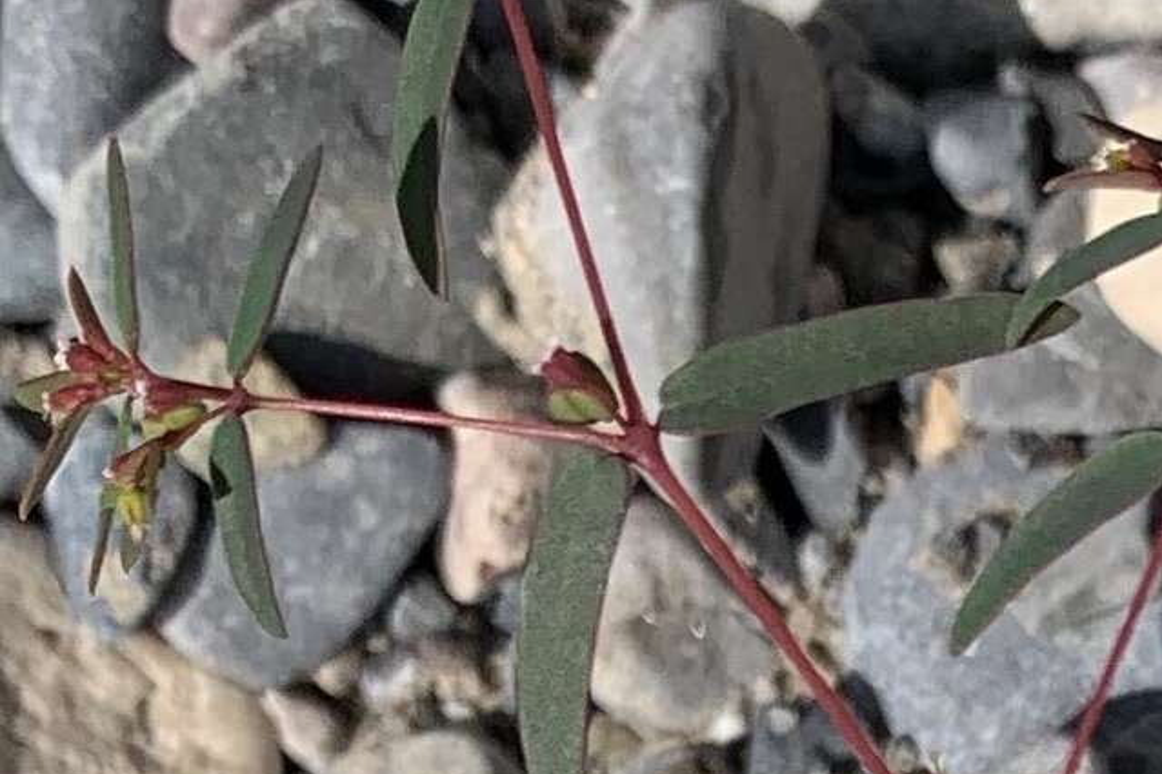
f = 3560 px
1. How far does the flat stone at (697, 186) lie from the point of view of this shot?
(A) 11.5cm (B) 22.3cm
B
2. Could you estimate how far the point at (339, 600) is from the camera?
(A) 47.6cm (B) 23.4cm
B
3. If you measured straight from the flat stone at (697, 186) to the point at (339, 600) with a ruler, what would you get?
(A) 5.7cm (B) 8.6cm (C) 2.5cm (D) 3.7cm
D
4. Depth of the point at (355, 120) from the viewer?
(A) 23.7cm (B) 34.1cm (C) 16.4cm
A
5. Estimate depth: the point at (177, 700).
(A) 44.8cm (B) 23.5cm (C) 163.6cm (D) 85.6cm
B
6. Along the viewing direction, how far away is the point at (919, 26)?
(A) 11.8cm (B) 24.4cm
B
7. What distance is there between the point at (355, 120) and the point at (177, 700)?
(A) 4.0cm (B) 7.7cm (C) 14.7cm (D) 2.1cm
A
